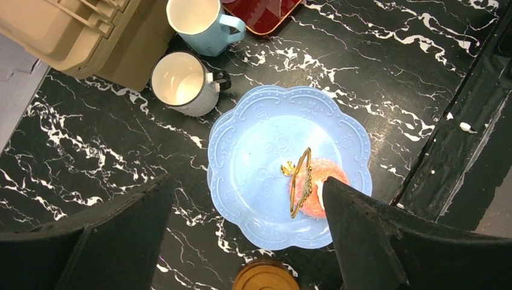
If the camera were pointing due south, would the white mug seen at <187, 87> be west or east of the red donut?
East
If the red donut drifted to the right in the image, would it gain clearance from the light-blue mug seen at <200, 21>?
Yes
